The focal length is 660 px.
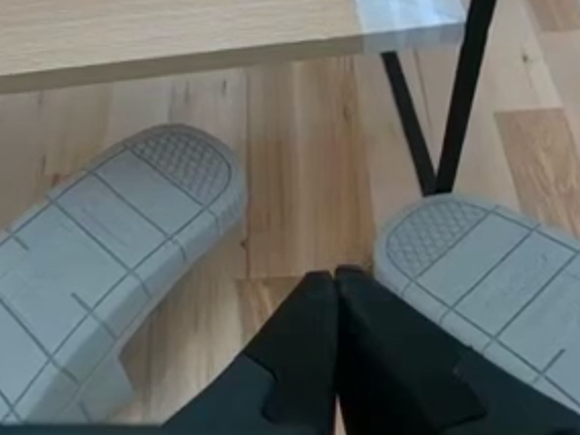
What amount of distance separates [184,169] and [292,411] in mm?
281

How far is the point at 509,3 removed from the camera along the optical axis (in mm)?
500

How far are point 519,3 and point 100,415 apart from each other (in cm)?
41.5

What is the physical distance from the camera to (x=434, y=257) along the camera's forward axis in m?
0.333

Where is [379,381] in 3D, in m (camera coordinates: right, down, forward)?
(0.010, 0.019, 0.078)

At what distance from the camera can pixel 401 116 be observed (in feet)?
1.428

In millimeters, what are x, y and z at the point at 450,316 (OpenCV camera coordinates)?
(74, 45, 308)

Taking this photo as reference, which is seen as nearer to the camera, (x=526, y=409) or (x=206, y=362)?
(x=526, y=409)

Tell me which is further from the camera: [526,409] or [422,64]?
[422,64]

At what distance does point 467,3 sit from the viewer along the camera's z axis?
0.280 metres

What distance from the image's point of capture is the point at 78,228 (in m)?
0.318

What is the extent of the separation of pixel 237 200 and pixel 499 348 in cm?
14.0

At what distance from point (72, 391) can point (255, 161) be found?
18.8 cm

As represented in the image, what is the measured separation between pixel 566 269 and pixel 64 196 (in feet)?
0.812

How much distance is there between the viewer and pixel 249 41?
0.273 meters

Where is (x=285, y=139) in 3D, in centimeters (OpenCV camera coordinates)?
(-0.3, -5.2, 43.1)

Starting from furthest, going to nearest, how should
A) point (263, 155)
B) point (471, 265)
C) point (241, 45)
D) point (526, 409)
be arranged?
point (263, 155)
point (471, 265)
point (241, 45)
point (526, 409)

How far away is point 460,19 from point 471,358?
0.749ft

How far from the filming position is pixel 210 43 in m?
0.275

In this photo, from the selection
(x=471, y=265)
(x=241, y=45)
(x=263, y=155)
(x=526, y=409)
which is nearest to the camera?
(x=526, y=409)

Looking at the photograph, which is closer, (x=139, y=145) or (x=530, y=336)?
(x=530, y=336)

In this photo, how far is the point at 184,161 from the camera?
0.337 metres

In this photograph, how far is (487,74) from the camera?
0.458m
